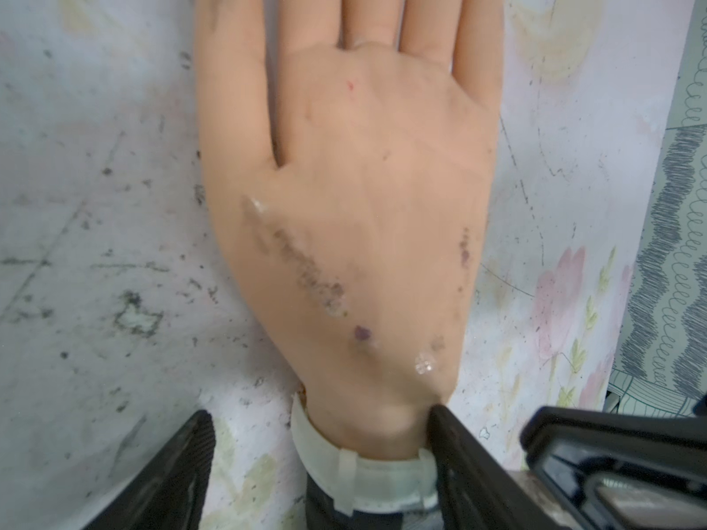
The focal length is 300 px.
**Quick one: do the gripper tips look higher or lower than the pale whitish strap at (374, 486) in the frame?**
higher

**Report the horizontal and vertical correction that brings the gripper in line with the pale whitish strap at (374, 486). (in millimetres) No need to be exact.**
right 16 millimeters / down 9 millimeters

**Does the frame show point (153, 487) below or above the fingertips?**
below

